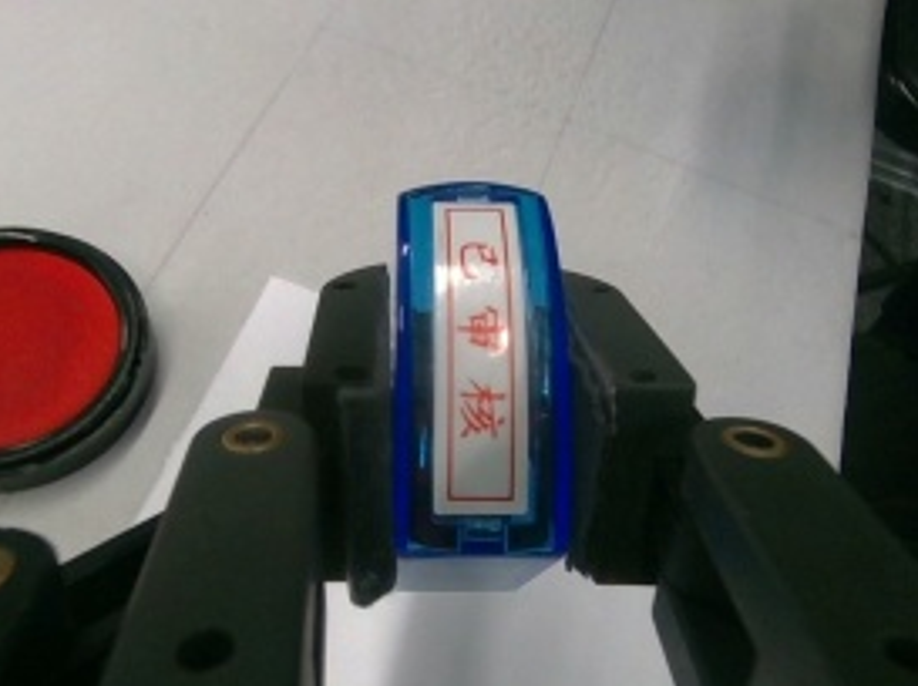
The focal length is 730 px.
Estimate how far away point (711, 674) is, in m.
0.075
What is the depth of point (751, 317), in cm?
22.5
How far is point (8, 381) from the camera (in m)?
0.174
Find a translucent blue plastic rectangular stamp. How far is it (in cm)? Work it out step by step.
Position in the image: (479, 321)
Edge pixels: (482, 186), (482, 553)
Span in pixels = 553 − 186 = 367 px
True span ≈ 5.0 cm
Depth = focal length × true span ÷ span in pixels = 730 × 5.0 ÷ 367 = 9.9 cm
